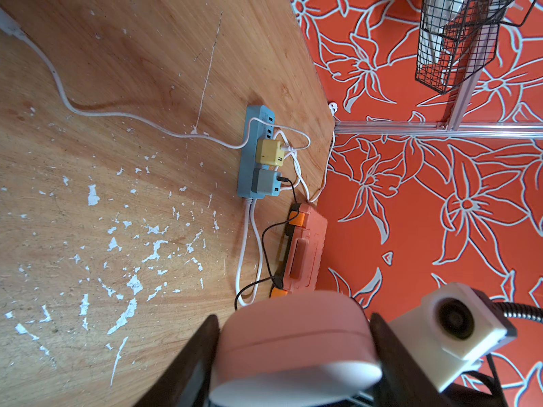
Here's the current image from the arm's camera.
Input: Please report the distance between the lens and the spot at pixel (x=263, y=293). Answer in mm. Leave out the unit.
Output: 563
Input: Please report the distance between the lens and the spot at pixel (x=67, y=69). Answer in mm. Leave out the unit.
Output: 215
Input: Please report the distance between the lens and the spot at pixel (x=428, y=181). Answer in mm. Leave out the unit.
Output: 715
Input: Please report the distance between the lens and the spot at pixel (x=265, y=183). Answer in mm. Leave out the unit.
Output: 395
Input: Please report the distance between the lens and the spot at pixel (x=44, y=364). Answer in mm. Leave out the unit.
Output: 236
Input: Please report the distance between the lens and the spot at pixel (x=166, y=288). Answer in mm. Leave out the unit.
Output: 333
